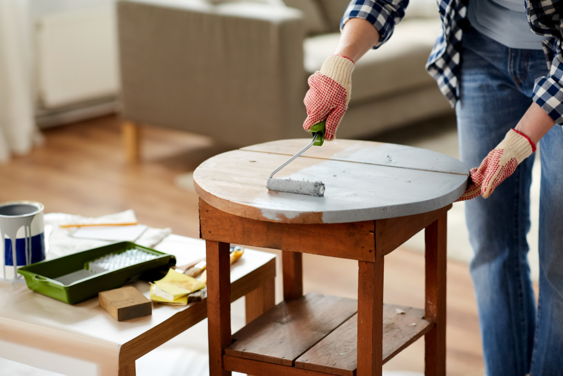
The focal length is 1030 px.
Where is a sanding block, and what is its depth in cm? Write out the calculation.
Pixel: (125, 303)
Edge pixels: (98, 298), (152, 308)
Size in pixels = √((152 - 98)² + (308 - 298)²) = 55 px
True size ≈ 9.7 cm
Distance = focal length · true size / size in pixels = 1030 · 9.7 / 55 = 181.7 cm
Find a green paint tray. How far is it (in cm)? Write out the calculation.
Pixel: (93, 271)
Edge pixels: (27, 283), (174, 256)
Size in pixels = √((174 - 27)² + (283 - 256)²) = 149 px
True size ≈ 28.7 cm
Distance = focal length · true size / size in pixels = 1030 · 28.7 / 149 = 198.4 cm
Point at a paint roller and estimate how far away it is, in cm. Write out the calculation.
Pixel: (303, 183)
Edge pixels: (288, 192), (325, 120)
Size in pixels = √((325 - 288)² + (192 - 120)²) = 81 px
True size ≈ 13.5 cm
Distance = focal length · true size / size in pixels = 1030 · 13.5 / 81 = 171.7 cm
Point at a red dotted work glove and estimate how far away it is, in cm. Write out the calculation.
Pixel: (329, 94)
Edge pixels: (324, 138), (340, 55)
Size in pixels = √((340 - 324)² + (138 - 55)²) = 85 px
True size ≈ 14.8 cm
Distance = focal length · true size / size in pixels = 1030 · 14.8 / 85 = 179.3 cm
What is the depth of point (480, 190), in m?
1.817
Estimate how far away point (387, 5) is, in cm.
198.6
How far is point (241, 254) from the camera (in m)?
2.089
